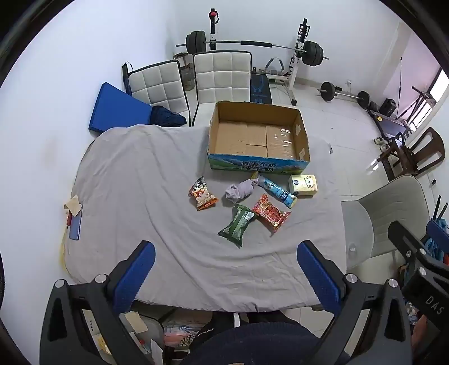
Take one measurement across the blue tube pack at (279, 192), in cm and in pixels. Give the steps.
Actual span ≈ 17.0 cm
Opposite edges: (254, 173), (294, 203)
Span in the image = √((294 − 254)² + (203 − 173)²) = 50 px
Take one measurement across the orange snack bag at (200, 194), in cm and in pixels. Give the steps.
Actual span ≈ 8.7 cm
Opposite edges: (193, 184), (209, 207)
Span in the image = √((209 − 193)² + (207 − 184)²) = 28 px
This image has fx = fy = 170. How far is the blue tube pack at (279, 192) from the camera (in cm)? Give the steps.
Distance from the camera = focal length × actual span ÷ span in the image = 170 × 17.0 ÷ 50 = 57.8 cm
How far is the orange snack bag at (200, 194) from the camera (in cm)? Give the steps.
Distance from the camera = focal length × actual span ÷ span in the image = 170 × 8.7 ÷ 28 = 52.8 cm
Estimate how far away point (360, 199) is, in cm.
84.6
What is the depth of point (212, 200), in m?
0.53
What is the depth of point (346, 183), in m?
1.38
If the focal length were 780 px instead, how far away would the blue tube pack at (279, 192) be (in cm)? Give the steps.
Distance from the camera = focal length × actual span ÷ span in the image = 780 × 17.0 ÷ 50 = 265.2 cm
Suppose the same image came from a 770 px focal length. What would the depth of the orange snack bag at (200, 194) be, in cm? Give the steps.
Distance from the camera = focal length × actual span ÷ span in the image = 770 × 8.7 ÷ 28 = 239.2 cm
